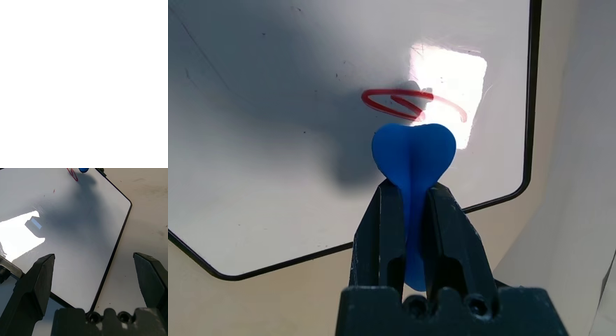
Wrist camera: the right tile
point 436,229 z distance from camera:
8.7 centimeters.
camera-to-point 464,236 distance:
8.5 centimeters.
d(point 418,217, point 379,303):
5.0 centimeters.
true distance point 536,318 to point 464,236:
3.0 centimeters.
